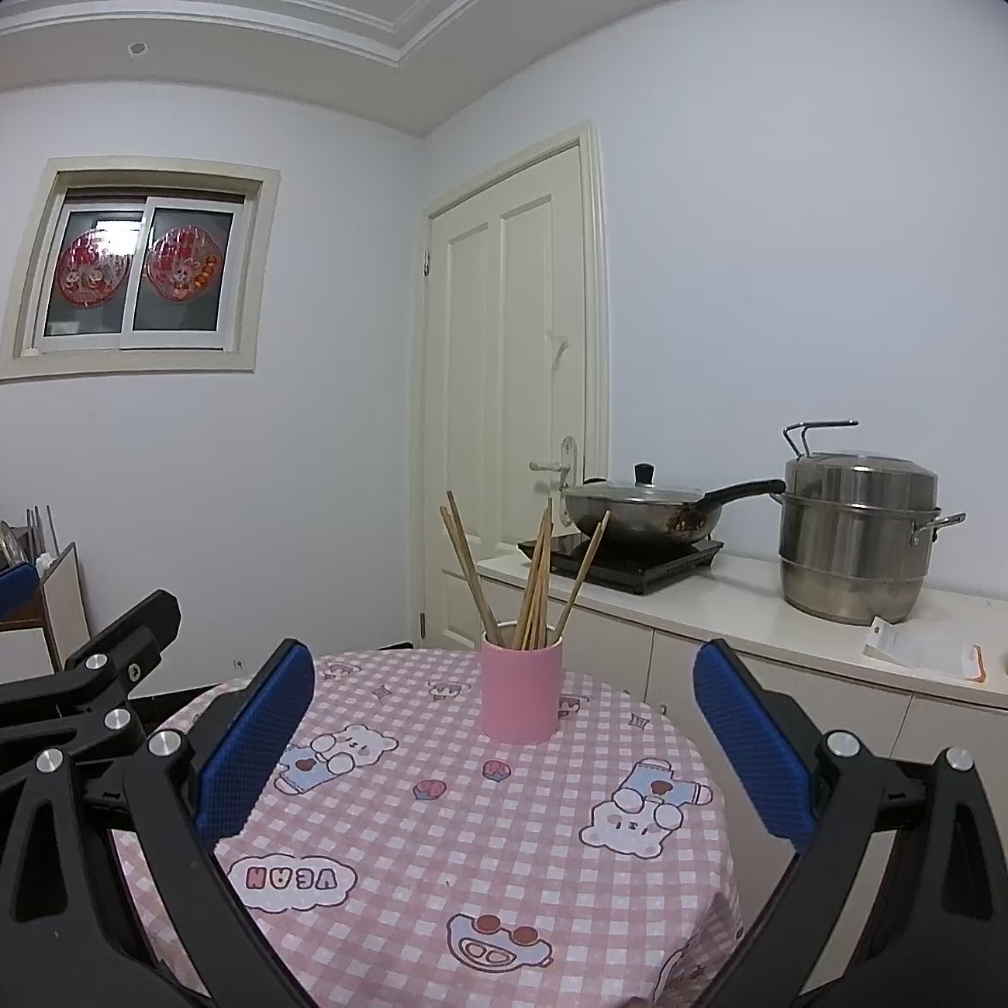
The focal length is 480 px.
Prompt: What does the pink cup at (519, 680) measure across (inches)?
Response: Roughly 3.0 in.

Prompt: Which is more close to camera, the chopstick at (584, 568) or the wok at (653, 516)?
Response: Looks like the chopstick.

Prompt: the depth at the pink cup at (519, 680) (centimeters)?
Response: About 42.8 cm.

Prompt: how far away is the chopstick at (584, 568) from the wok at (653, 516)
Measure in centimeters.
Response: The distance is about 34.8 cm.

